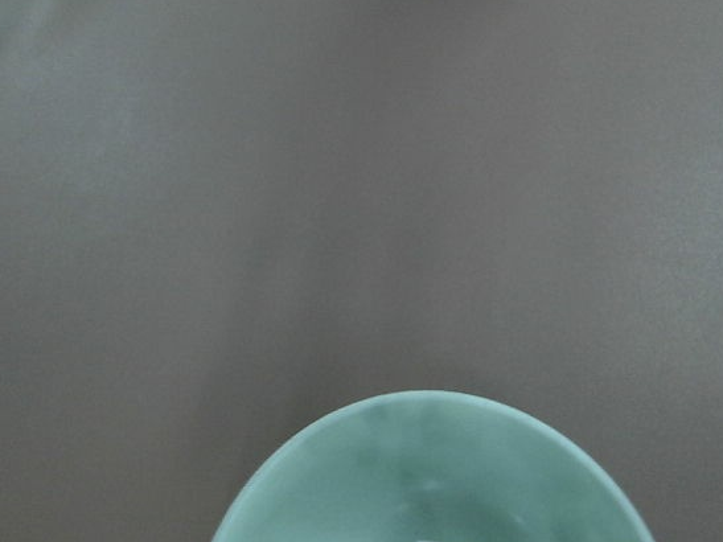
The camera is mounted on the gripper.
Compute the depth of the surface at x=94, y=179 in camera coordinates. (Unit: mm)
338 mm
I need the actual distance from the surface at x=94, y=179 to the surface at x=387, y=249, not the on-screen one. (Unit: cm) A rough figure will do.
17 cm
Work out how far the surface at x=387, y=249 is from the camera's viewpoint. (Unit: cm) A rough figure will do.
28 cm
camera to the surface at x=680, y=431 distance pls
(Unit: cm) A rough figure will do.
23 cm
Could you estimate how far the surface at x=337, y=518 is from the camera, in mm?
216 mm
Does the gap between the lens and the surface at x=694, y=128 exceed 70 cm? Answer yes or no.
No
